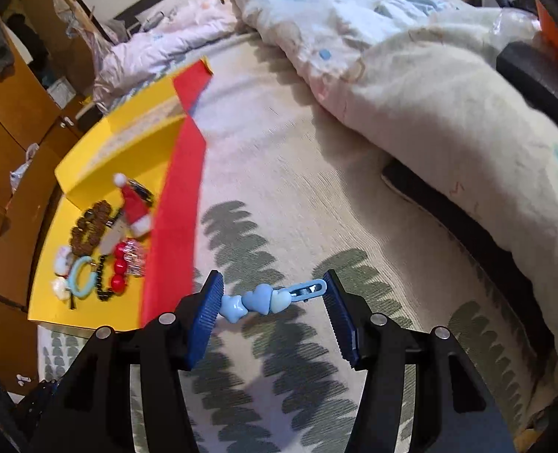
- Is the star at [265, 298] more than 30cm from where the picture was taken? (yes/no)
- No
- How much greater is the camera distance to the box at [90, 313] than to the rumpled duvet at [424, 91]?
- 6.8cm
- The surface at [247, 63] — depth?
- 40.6cm
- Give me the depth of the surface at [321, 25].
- 25.4cm
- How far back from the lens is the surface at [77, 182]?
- 29.3cm
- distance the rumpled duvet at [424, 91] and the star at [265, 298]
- 17.8cm
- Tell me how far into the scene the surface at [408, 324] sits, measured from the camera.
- 13.7cm
